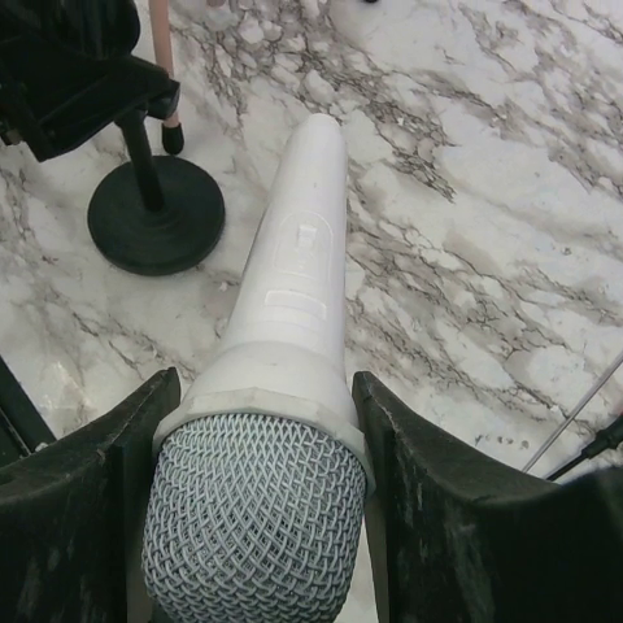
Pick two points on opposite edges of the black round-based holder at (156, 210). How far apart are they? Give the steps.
Actual size ≈ 10.9 cm
Edge pixels: (111, 171), (201, 259)
Size in the image = √((201 − 111)² + (259 − 171)²) = 126 px
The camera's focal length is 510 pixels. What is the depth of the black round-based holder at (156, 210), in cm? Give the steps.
Distance from the camera = focal length × actual size ÷ size in the image = 510 × 10.9 ÷ 126 = 44.1 cm
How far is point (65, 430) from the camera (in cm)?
39.4
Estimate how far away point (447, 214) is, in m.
0.437
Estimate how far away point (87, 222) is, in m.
0.423
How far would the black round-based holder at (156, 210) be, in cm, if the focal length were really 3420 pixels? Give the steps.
Distance from the camera = focal length × actual size ÷ size in the image = 3420 × 10.9 ÷ 126 = 295.9 cm
